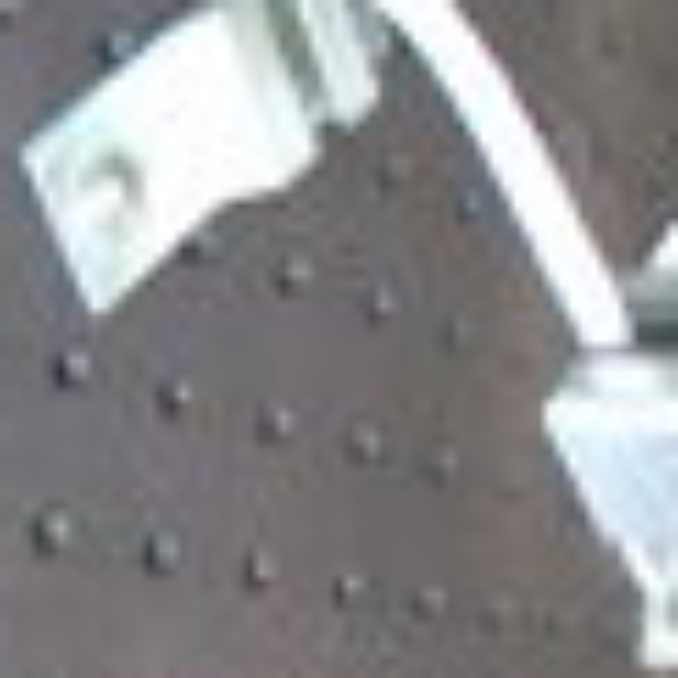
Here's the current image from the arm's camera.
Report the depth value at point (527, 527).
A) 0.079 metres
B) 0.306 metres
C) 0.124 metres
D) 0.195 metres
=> B
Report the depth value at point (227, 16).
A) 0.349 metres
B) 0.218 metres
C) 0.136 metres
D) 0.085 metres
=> B
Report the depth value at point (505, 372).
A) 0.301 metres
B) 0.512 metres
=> A
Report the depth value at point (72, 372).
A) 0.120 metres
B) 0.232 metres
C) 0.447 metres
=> B
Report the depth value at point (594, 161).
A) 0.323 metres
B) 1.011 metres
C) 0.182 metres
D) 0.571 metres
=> A
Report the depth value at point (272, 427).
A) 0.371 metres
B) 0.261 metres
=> B
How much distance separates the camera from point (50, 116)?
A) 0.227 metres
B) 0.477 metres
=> A
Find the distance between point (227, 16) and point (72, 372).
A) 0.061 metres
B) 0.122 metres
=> A
